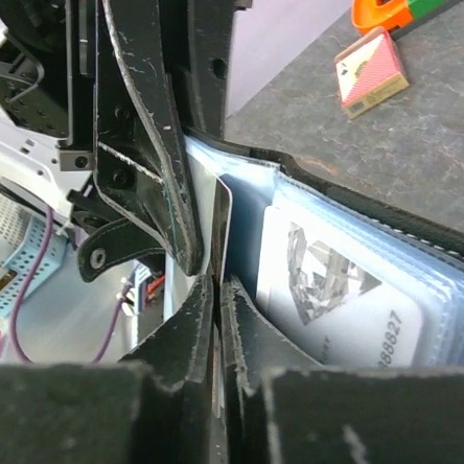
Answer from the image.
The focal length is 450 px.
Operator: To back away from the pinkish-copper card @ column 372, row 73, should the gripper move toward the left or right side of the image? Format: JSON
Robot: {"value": "left"}
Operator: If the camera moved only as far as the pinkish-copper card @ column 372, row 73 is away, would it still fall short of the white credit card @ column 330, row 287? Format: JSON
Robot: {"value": "no"}
